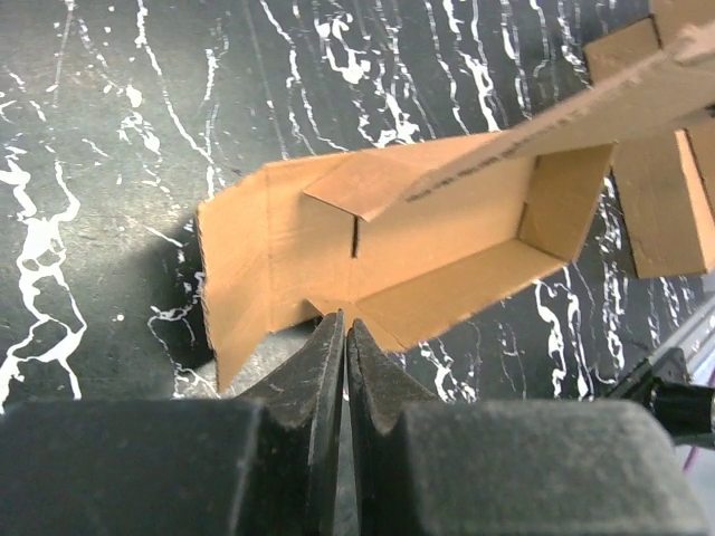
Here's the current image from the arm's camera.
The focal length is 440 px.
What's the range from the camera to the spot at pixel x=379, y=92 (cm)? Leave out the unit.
28.6

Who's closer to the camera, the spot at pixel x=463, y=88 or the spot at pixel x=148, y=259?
spot at pixel x=148, y=259

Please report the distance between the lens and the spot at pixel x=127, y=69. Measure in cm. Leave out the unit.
20.0

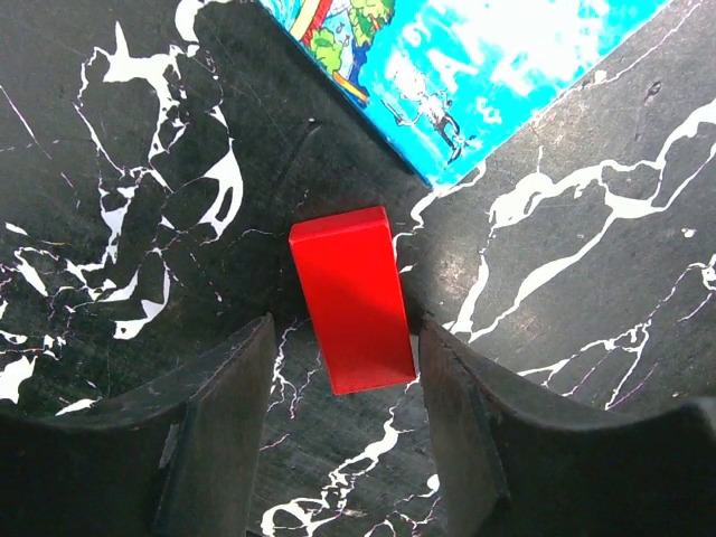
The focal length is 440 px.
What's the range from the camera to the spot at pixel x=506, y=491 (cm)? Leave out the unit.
6.6

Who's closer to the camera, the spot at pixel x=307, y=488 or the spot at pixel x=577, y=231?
spot at pixel x=577, y=231

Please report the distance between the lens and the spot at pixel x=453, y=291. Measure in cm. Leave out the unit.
14.6

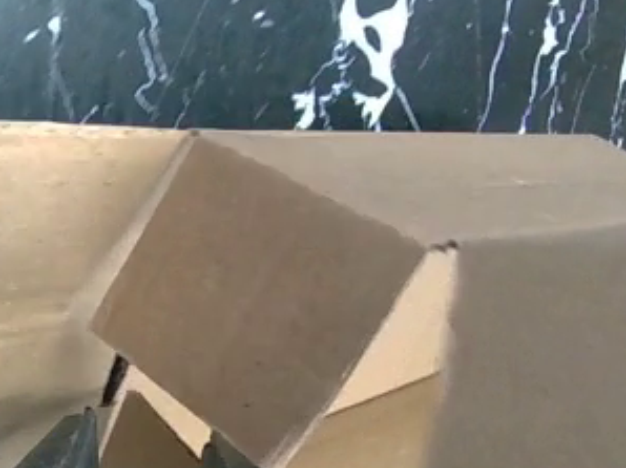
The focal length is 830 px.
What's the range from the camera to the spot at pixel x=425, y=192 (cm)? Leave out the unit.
14.7

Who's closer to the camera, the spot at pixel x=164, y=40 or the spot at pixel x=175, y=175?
spot at pixel x=175, y=175

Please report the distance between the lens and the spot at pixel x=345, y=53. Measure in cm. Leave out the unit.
21.9

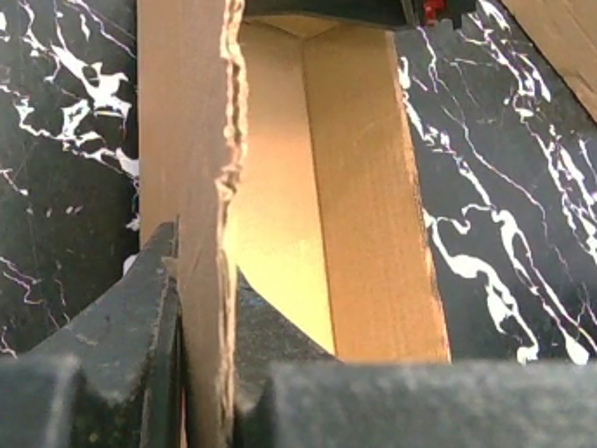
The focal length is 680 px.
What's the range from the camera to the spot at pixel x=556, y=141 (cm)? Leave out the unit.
45.0

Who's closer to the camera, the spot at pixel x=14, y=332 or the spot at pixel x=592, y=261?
spot at pixel x=14, y=332

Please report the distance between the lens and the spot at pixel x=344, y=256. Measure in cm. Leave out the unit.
29.3

